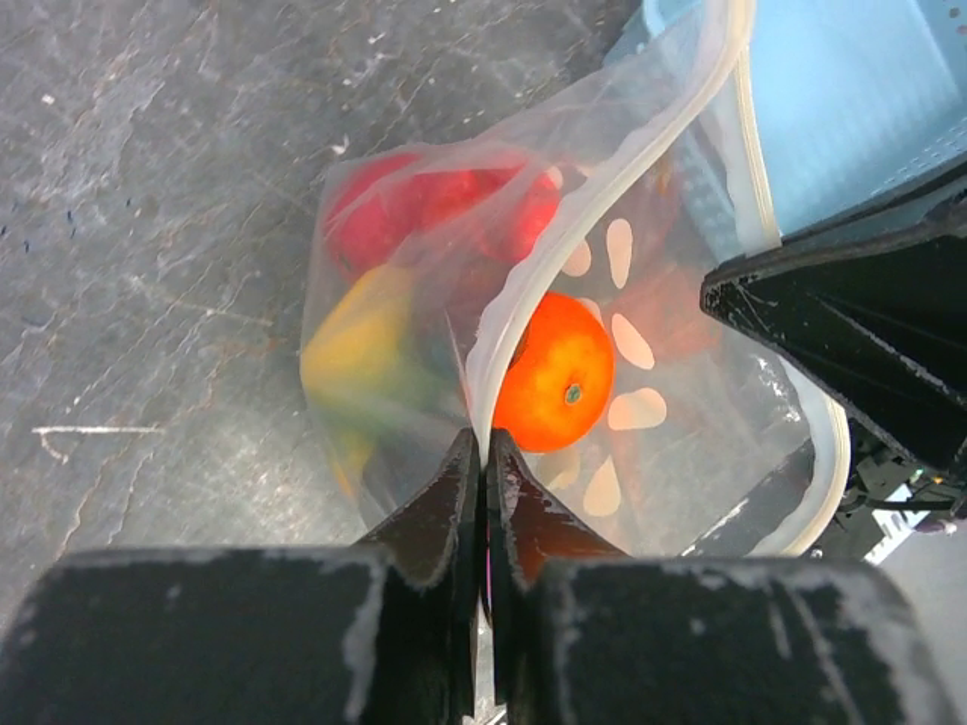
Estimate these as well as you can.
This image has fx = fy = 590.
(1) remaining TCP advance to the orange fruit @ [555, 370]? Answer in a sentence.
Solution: Looking down the gripper's axis, the fingertips are behind the orange fruit @ [555, 370] by 77 millimeters.
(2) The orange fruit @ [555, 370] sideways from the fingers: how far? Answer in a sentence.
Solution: In the left-right direction, the orange fruit @ [555, 370] is displaced from the claw by 29 millimeters to the right.
